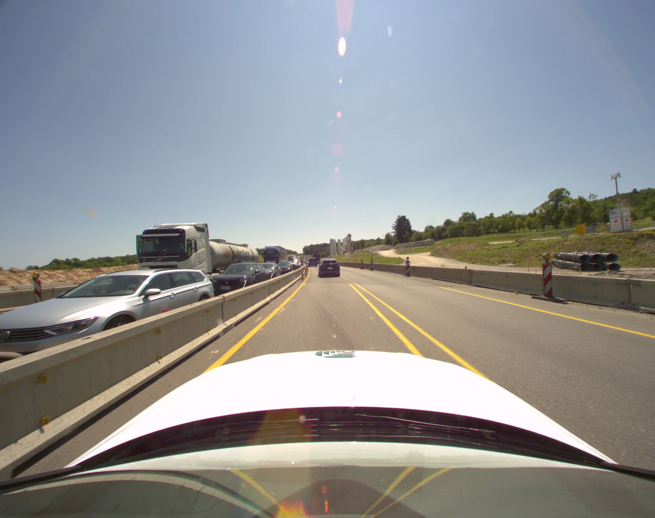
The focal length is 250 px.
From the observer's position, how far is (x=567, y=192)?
79269 millimetres

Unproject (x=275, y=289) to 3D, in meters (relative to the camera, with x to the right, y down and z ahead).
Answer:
(-2.44, 1.37, 10.58)

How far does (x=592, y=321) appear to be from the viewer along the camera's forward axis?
5.32 meters

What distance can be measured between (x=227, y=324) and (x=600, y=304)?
9910mm

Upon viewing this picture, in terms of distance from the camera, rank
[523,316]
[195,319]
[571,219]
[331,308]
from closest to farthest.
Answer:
[195,319]
[523,316]
[331,308]
[571,219]

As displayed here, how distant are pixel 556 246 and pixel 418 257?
2299 cm

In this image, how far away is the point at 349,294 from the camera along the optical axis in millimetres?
10452

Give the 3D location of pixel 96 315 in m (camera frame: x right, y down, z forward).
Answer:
(-3.85, 0.94, 4.01)

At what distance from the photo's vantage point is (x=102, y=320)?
401cm

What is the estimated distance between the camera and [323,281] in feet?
55.9

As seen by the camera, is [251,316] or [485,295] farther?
[485,295]

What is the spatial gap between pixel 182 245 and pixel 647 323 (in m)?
18.1

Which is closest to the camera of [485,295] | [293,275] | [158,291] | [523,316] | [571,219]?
[158,291]

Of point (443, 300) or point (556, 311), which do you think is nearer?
point (556, 311)

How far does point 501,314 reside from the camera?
621 cm

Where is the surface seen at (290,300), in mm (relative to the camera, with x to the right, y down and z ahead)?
(-1602, 1658, 9524)

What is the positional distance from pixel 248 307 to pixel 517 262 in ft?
114

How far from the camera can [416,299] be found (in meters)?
8.74

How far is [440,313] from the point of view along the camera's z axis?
6499 mm

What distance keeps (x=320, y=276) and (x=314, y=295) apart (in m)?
10.3

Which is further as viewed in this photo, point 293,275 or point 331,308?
point 293,275

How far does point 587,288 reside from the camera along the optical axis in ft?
23.5

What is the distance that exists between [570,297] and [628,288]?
4.43ft
